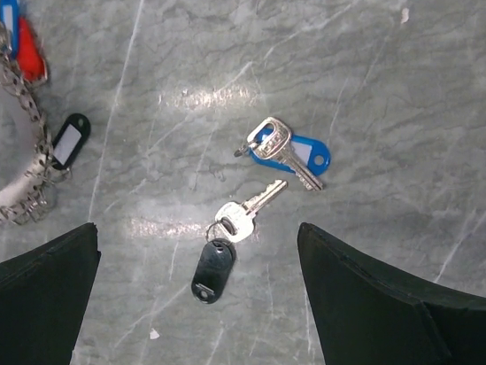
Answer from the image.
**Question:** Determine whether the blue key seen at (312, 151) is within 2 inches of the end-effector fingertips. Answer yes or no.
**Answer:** no

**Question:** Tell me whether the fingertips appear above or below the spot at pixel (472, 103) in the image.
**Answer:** below

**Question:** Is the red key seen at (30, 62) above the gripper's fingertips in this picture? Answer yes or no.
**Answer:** yes

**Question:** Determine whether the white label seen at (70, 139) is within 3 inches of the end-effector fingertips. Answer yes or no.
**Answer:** no

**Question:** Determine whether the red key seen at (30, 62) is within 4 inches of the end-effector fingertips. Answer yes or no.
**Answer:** no

